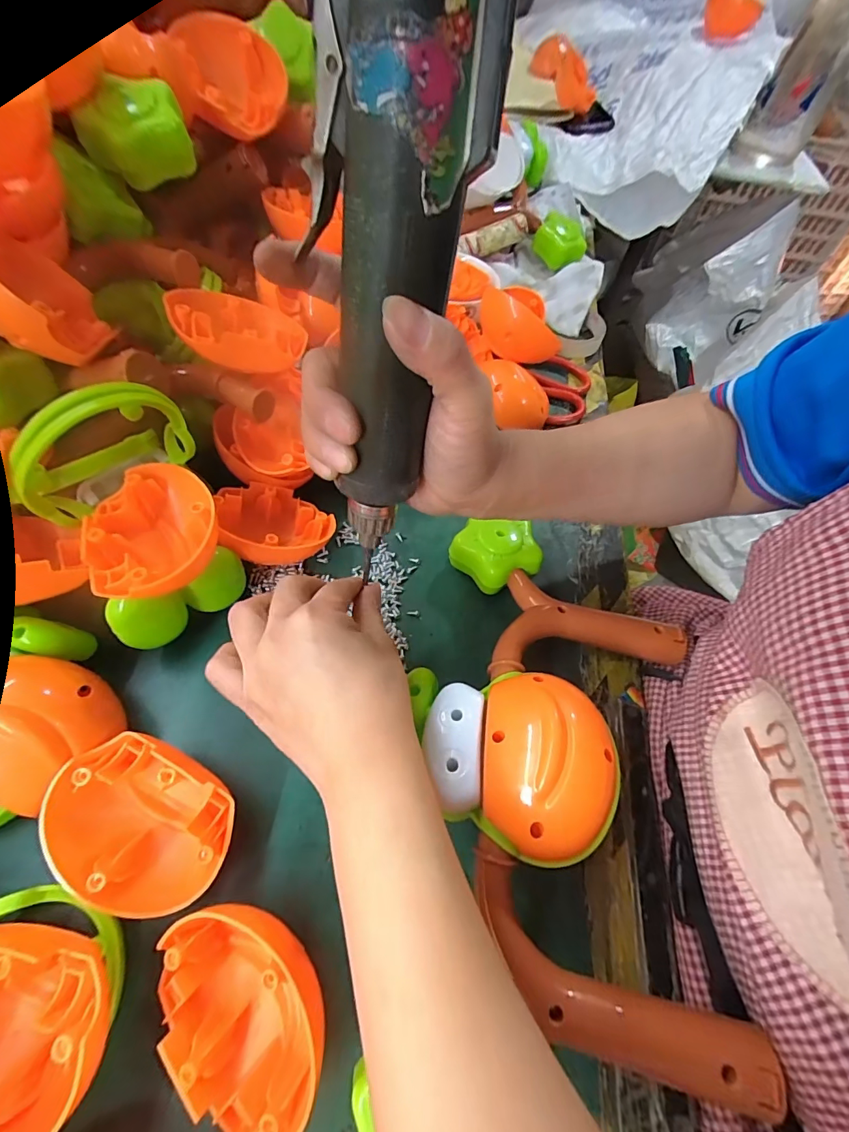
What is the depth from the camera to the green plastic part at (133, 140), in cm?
28.2
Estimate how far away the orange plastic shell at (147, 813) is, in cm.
23.8
